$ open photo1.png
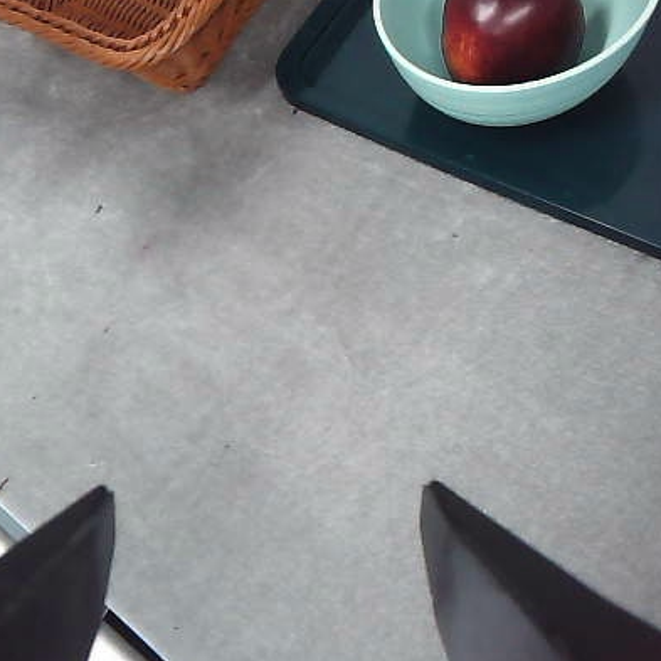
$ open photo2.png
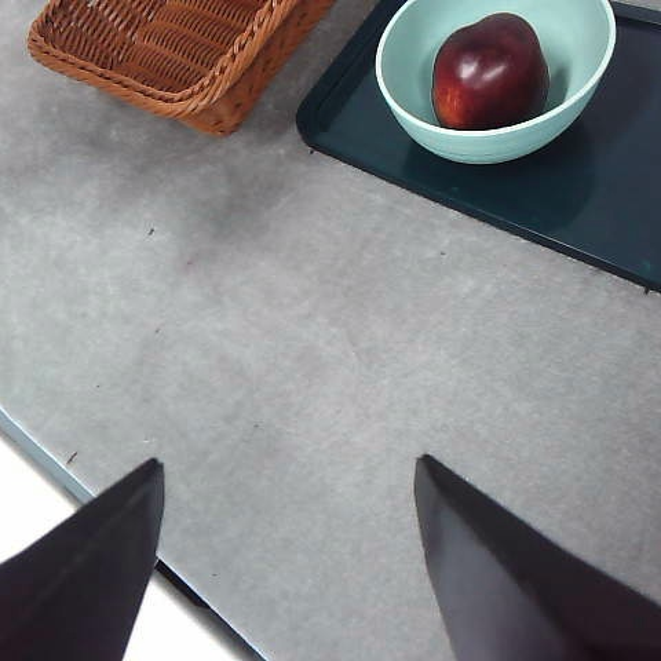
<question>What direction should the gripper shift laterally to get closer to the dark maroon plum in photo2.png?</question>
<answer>right</answer>
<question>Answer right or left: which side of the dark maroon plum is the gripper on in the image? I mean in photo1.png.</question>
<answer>left</answer>
